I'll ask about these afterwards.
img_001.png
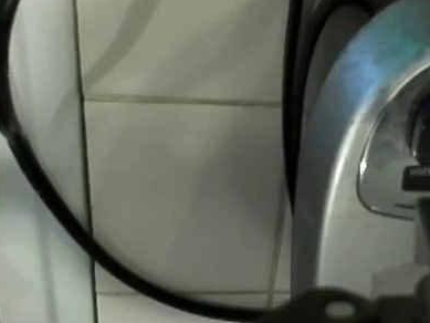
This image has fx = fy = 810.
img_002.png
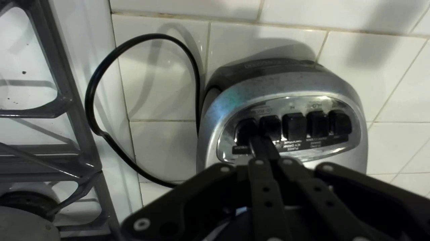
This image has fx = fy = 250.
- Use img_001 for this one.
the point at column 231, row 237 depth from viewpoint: 362 millimeters
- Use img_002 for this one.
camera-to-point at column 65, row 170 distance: 289 millimeters
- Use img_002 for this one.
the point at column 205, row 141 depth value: 193 millimeters
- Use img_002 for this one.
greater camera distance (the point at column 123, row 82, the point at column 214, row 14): The point at column 123, row 82
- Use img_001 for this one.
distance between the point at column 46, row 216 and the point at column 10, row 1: 162 millimeters
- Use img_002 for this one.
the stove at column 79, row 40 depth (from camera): 211 millimeters
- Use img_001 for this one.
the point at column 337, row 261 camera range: 227 millimeters
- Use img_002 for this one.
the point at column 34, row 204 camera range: 362 millimeters
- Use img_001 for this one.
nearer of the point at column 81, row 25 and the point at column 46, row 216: The point at column 81, row 25
